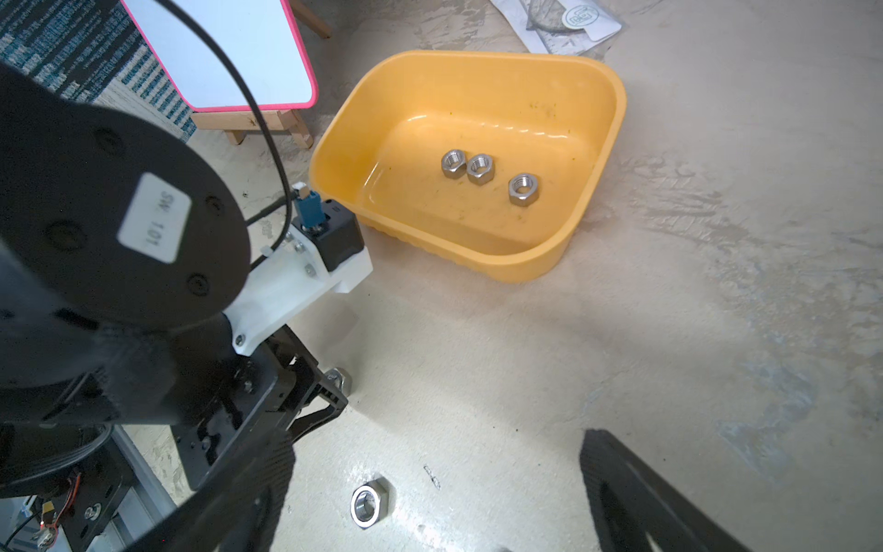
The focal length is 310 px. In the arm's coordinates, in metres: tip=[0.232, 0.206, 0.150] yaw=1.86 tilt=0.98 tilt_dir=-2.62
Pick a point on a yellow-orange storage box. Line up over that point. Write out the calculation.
Yellow-orange storage box: pixel (477, 58)
Spot straight below the gripper: (504, 449)
Offset right in the image ≈ 0.015 m (measured in the arm's xy plane; from this camera angle, the point appears left of the landing spot)
Offset up in the image ≈ 0.277 m
Image right, in the arm's axes = (cos(yaw), sin(yaw)) = (cos(1.86), sin(1.86)) = (-0.285, 0.958)
Image up, in the arm's axes = (-sin(yaw), cos(yaw)) = (-0.958, -0.285)
Move = offset right · image right + offset up · image up = 0.015 · (-0.285, 0.958) + 0.277 · (-0.958, -0.285) = (-0.270, -0.065) m
Goal = tip + move = (0.232, 0.206) + (-0.270, -0.065) = (-0.038, 0.141) m
Length of the move = √((-0.270)² + (-0.065)²) = 0.278 m
Already lined up (within 0.02 m)? 0.278 ≥ 0.02, so no
